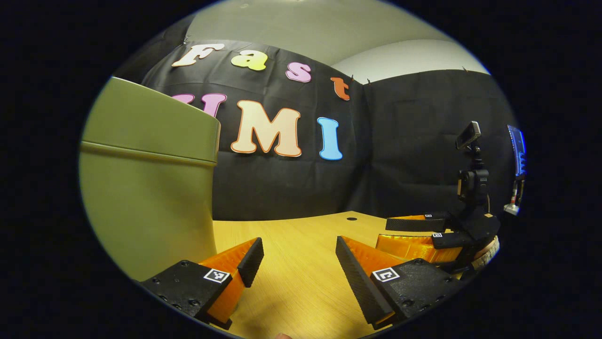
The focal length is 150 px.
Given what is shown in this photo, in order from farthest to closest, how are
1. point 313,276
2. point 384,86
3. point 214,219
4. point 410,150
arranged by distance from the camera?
point 384,86 > point 410,150 > point 214,219 > point 313,276

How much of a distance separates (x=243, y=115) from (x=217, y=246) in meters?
0.583

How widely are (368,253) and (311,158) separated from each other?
0.674 metres

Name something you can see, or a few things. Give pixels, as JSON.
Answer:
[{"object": "bin", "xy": [146, 188]}]

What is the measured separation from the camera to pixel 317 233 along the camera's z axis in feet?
1.659

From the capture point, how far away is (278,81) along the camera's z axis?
0.691 metres

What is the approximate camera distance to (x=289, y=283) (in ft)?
0.687

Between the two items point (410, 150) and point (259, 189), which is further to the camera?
point (410, 150)

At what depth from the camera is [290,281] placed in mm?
218

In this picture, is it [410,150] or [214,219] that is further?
[410,150]

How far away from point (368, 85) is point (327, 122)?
72.1 cm

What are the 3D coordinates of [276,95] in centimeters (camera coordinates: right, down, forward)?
(-12.2, -45.8, 68.1)

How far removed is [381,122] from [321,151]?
55.4cm

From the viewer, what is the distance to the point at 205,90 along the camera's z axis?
0.487 meters

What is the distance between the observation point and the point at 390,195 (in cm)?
80.0

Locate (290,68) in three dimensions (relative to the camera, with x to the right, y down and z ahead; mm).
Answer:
(-62, -744, 736)

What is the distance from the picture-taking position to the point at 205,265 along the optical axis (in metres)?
0.072

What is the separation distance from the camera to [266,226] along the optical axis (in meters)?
0.546
